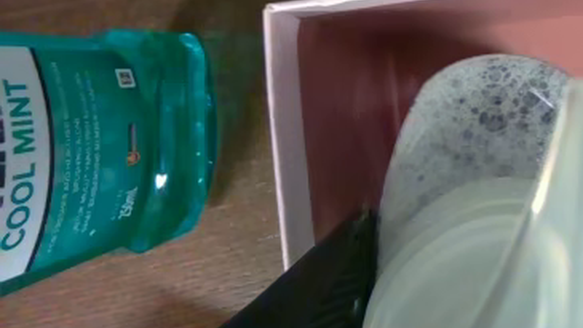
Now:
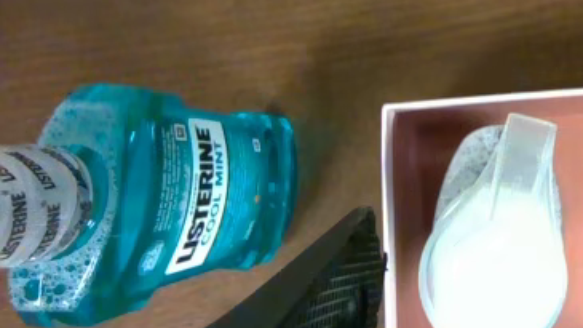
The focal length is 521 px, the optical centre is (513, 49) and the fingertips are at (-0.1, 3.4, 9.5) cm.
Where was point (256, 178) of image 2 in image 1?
[128, 128]
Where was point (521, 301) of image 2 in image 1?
out of view
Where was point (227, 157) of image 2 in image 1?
[45, 104]
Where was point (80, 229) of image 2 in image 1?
out of view
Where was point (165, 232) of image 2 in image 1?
out of view
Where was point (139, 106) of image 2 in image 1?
out of view
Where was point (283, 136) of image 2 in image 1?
[190, 60]
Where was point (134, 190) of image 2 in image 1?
out of view
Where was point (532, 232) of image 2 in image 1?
out of view
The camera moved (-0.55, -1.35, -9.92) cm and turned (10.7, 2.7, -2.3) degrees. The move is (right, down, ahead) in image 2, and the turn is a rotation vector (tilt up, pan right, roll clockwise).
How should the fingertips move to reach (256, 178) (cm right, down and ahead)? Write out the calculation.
Same point in image 1: (128, 128)
Lens distortion: small
With the camera's turn undone = (128, 128) rotated by (-10.7, -2.7, 2.3) degrees = (64, 219)
Parallax in x = 64 - 256 = -192 px
Pixels from centre = 64 - 513 = -449 px
Depth = (focal length × move right - pixels from centre × move ahead) / parallax = (521 × (-0.55) - (-449) × (-9.92)) / (-192) = (-286.55 - 4454.08) / (-192) = -4740.63 / (-192) = 24.7 cm
Right of the camera = (x - centre x) × depth / focal length = (256 - 513) × 24.7 / 521 = -12.2 cm
Down from the camera = (y - centre y) × depth / focal length = (178 - 49) × 24.7 / 521 = 6.1 cm
Offset = (right, down, depth) - fingertips = (-12.2, 6.1, 24.7) - (-0.1, 3.4, 9.5) = (-12.1, 2.7, 15.2) cm
Between the fingers? no
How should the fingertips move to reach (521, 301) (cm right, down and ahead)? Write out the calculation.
Same point in image 1: out of view, so can't triangulate
Depth by eye ≈ 12.2 cm
Right of the camera = (x - centre x) × depth / focal length = (521 - 513) × 12.2 / 521 = 0.2 cm
Down from the camera = (y - centre y) × depth / focal length = (301 - 49) × 12.2 / 521 = 5.9 cm
Offset = (right, down, depth) - fingertips = (0.2, 5.9, 12.2) - (-0.1, 3.4, 9.5) = (0.3, 2.5, 2.7) cm
Between the fingers? no
